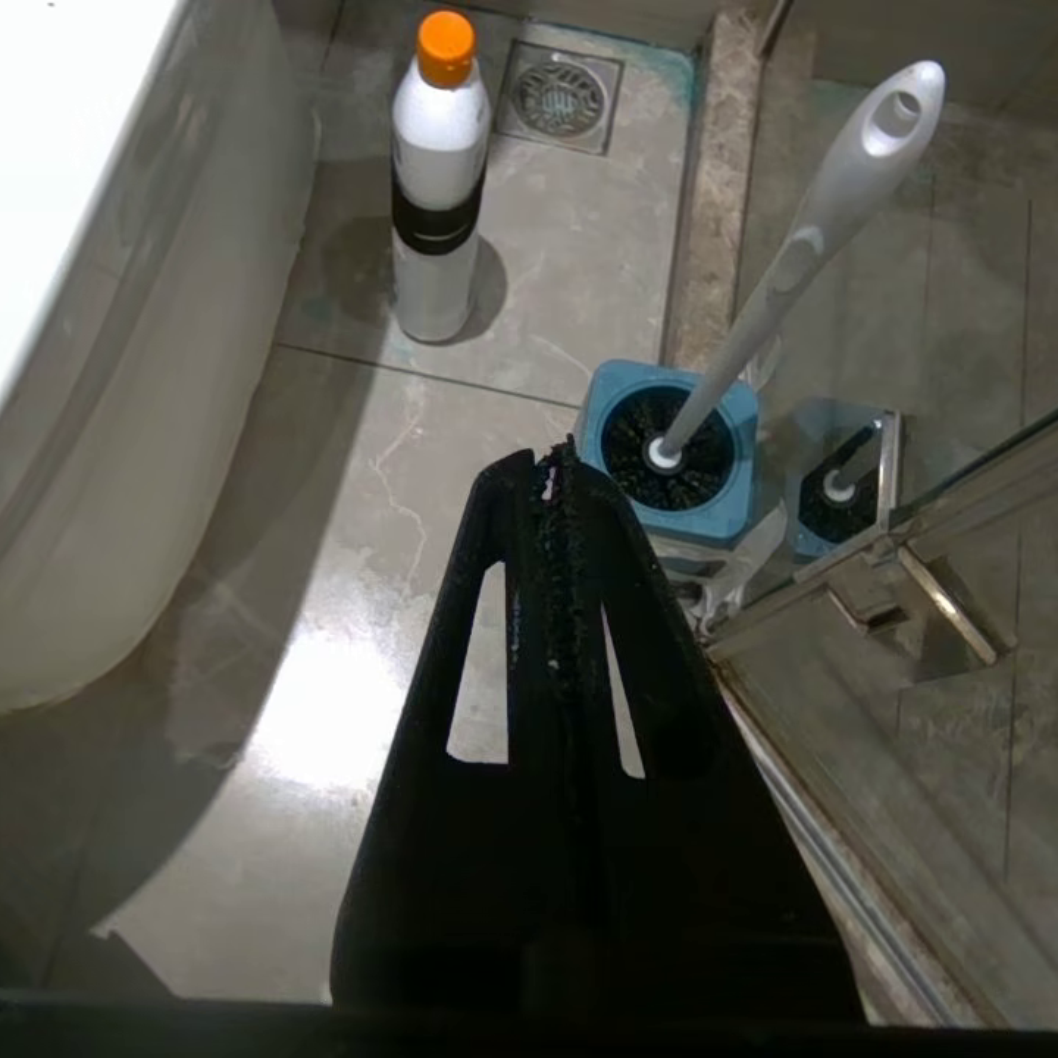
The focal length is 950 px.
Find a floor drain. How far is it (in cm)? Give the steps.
Location: (560, 83)
Edges: (505, 86), (613, 108)
Size in pixels = sqrt((613 - 505)^2 + (108 - 86)^2) = 110 px
Real size: about 9.5 cm
Depth = focal length * real size / size in pixels = 950 * 9.5 / 110 = 82.0 cm
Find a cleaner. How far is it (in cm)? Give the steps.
Location: (443, 108)
Edges: (394, 176), (484, 176)
Size in pixels = 484 - 394 = 90 px
Real size: about 5.4 cm
Depth = focal length * real size / size in pixels = 950 * 5.4 / 90 = 57.0 cm
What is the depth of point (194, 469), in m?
0.647
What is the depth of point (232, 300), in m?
0.644
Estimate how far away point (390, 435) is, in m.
0.726
